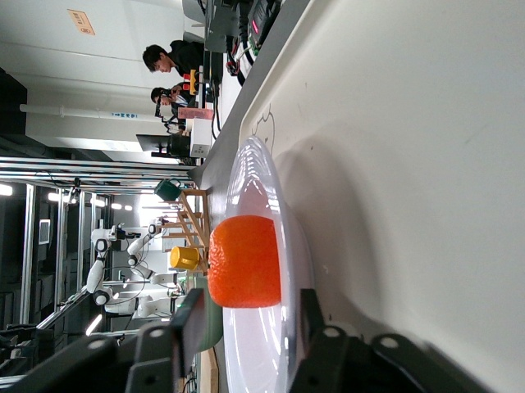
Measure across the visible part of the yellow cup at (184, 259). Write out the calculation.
Physical size ~ 6.3 cm
Edge pixels: (184, 267), (185, 247)
Size in pixels = sqrt((185 - 184)**2 + (267 - 247)**2) = 20 px
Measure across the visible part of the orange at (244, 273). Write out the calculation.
Physical size ~ 6.3 cm
Edge pixels: (244, 215), (244, 307)
Size in pixels = 307 - 215 = 92 px
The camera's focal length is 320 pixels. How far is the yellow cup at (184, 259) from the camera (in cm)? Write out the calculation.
Distance = focal length * physical size / size in pixels = 320 * 6.3 / 20 = 100.8 cm
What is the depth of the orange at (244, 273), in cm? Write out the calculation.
Distance = focal length * physical size / size in pixels = 320 * 6.3 / 92 = 21.9 cm
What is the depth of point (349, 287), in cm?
15.0
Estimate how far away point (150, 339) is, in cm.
11.3
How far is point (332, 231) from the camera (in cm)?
17.0
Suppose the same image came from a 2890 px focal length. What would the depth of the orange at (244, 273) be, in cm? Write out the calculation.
Distance = focal length * physical size / size in pixels = 2890 * 6.3 / 92 = 197.9 cm
